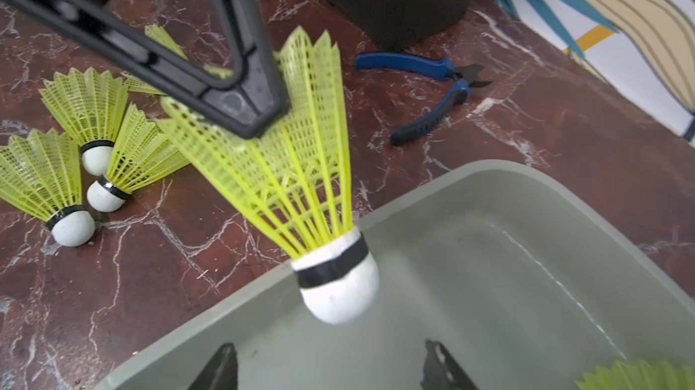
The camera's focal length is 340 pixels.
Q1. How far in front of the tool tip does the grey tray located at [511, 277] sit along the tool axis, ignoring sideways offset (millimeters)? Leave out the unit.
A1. 140

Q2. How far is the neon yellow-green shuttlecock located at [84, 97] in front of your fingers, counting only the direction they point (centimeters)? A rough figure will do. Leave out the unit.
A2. 21

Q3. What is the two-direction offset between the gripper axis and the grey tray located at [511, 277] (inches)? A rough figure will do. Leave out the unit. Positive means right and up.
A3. (6, -4)

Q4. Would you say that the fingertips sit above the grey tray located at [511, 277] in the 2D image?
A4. no

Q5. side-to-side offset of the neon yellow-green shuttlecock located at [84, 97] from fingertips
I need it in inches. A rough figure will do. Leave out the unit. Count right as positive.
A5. -8

